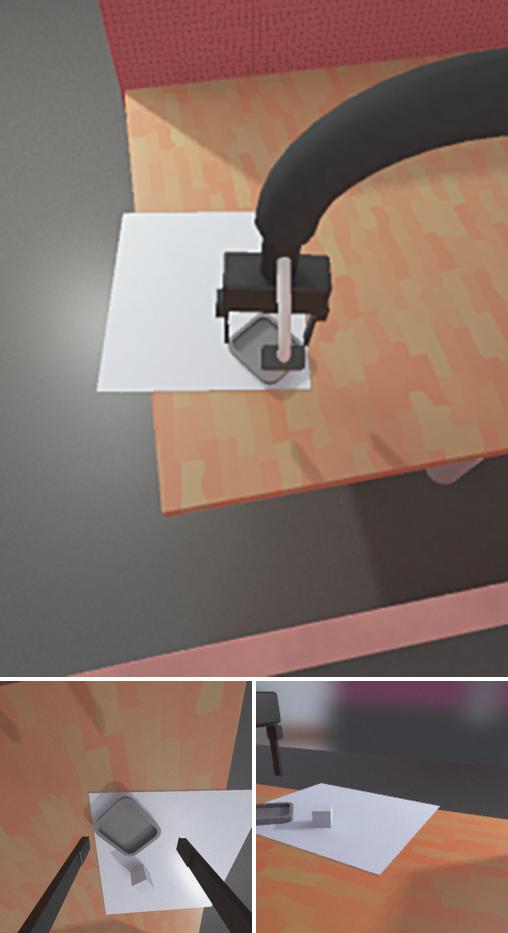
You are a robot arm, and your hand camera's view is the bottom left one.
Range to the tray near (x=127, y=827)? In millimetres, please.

Roughly 191 millimetres

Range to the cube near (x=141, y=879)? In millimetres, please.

Roughly 204 millimetres

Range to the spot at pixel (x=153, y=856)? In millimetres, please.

Roughly 225 millimetres

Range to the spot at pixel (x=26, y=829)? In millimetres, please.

Roughly 186 millimetres

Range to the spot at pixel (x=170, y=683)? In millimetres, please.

Roughly 125 millimetres

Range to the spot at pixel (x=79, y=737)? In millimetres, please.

Roughly 140 millimetres

